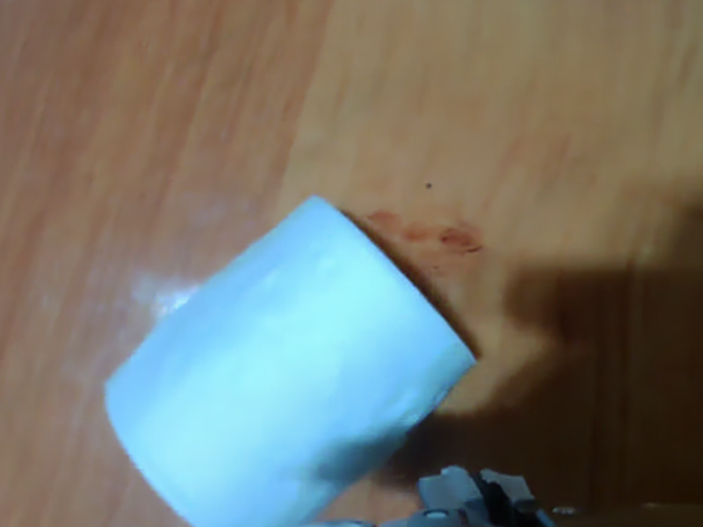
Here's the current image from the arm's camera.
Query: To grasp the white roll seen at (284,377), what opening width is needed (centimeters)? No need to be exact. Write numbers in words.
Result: eleven centimetres
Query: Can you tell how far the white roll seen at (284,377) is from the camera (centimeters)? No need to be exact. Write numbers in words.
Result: twenty-seven centimetres
